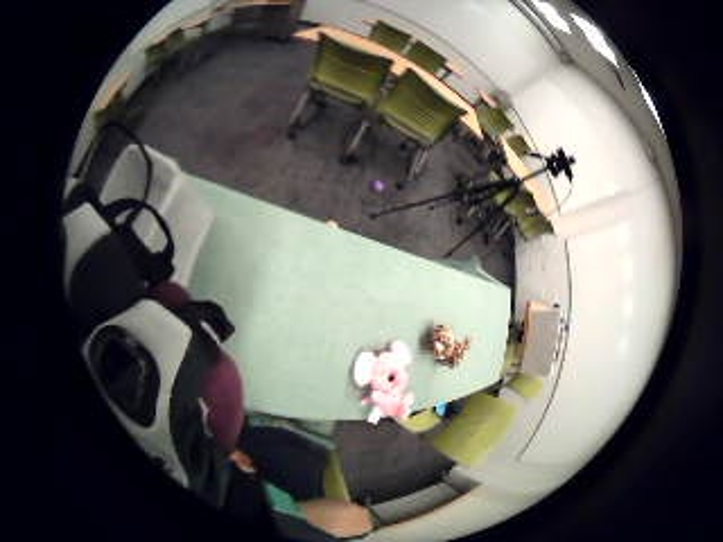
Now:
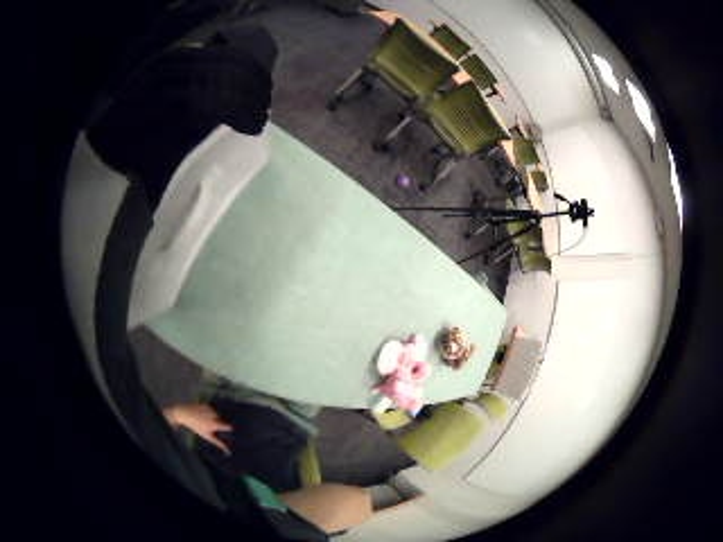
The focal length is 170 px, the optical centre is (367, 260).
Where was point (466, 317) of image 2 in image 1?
[454, 309]
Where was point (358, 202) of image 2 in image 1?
[298, 229]
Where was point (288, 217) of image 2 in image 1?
[239, 261]
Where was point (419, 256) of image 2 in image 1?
[378, 262]
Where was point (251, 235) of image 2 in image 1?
[215, 283]
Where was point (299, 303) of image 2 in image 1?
[265, 332]
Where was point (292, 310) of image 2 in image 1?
[261, 338]
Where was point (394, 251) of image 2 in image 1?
[347, 265]
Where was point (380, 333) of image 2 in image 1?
[352, 346]
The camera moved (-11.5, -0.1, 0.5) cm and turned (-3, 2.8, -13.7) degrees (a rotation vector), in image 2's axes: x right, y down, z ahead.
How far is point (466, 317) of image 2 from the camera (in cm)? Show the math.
Same point in image 1: (454, 309)
Lens distortion: too large to triangulate
Depth by eye ~ 52.2 cm
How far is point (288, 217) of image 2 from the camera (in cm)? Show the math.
Same point in image 1: (239, 261)
Lens distortion: too large to triangulate
Depth by eye ~ 24.8 cm
